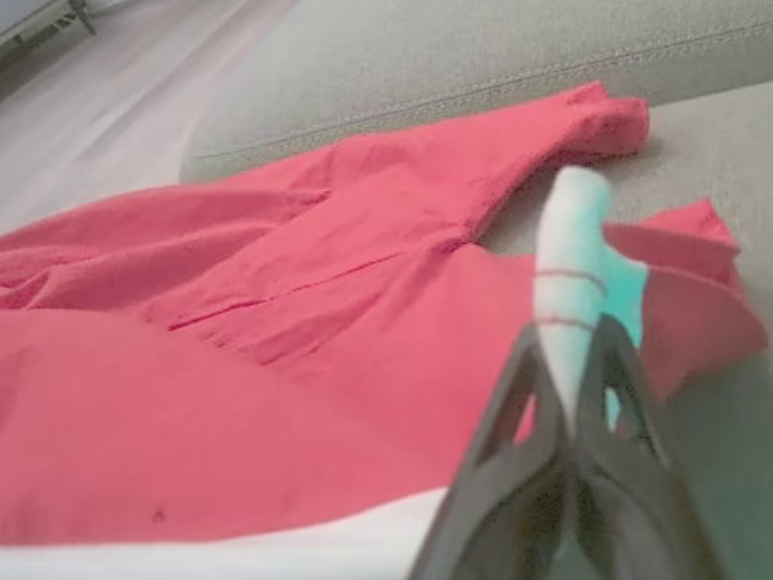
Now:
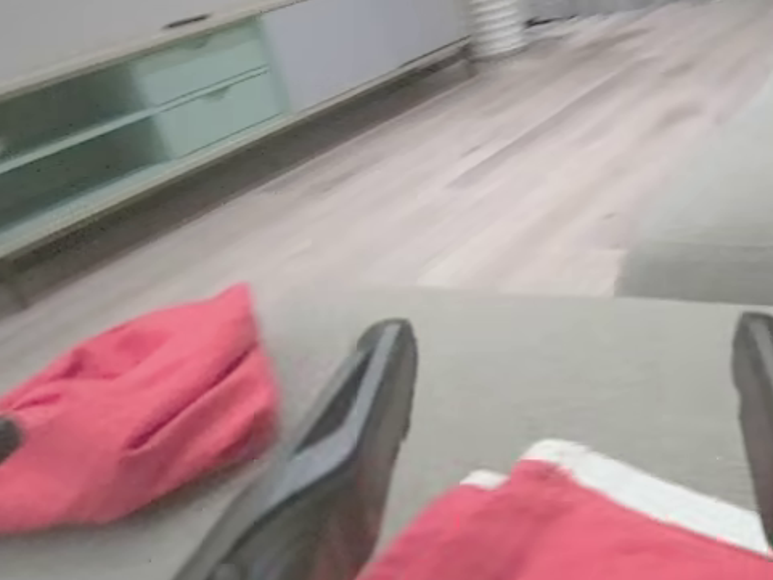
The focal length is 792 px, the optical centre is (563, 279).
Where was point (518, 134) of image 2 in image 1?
[151, 86]
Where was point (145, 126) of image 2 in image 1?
out of view
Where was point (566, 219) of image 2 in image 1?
hidden
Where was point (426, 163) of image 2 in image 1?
[49, 141]
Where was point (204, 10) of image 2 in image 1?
out of view
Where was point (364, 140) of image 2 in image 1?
out of view
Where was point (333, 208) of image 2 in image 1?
out of view
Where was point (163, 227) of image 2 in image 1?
out of view
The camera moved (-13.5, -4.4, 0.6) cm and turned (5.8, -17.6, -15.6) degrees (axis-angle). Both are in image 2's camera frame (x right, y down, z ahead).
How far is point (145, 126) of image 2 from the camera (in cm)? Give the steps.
Same point in image 1: out of view, so can't triangulate
Estimated depth ≈ 222.7 cm
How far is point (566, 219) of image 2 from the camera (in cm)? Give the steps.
Same point in image 1: hidden, so can't triangulate
Estimated depth ≈ 165.9 cm
